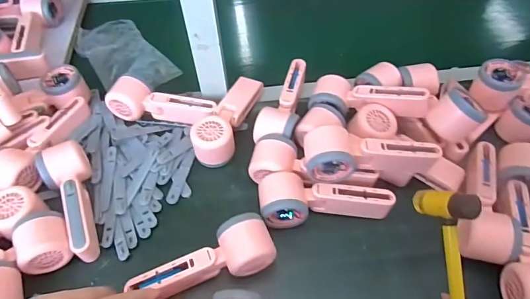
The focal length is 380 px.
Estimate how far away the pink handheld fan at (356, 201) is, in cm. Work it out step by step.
Edge pixels: (259, 199), (396, 199)
Real span ≈ 17.9 cm
Span in the image = 396 - 259 = 137 px
Distance from the camera = focal length · real span / span in the image = 380 · 17.9 / 137 = 49.6 cm
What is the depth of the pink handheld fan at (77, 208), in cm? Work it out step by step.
Edge pixels: (50, 147), (97, 258)
Real span ≈ 15.5 cm
Span in the image = √((97 - 50)² + (258 - 147)²) = 121 px
Distance from the camera = focal length · real span / span in the image = 380 · 15.5 / 121 = 48.7 cm
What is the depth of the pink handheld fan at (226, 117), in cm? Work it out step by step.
Edge pixels: (243, 76), (202, 165)
Real span ≈ 14.7 cm
Span in the image = √((243 - 202)² + (165 - 76)²) = 98 px
Distance from the camera = focal length · real span / span in the image = 380 · 14.7 / 98 = 57.0 cm
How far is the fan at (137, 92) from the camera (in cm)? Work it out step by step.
Edge pixels: (121, 76), (187, 116)
Real span ≈ 11.8 cm
Span in the image = √((187 - 121)² + (116 - 76)²) = 77 px
Distance from the camera = focal length · real span / span in the image = 380 · 11.8 / 77 = 58.2 cm
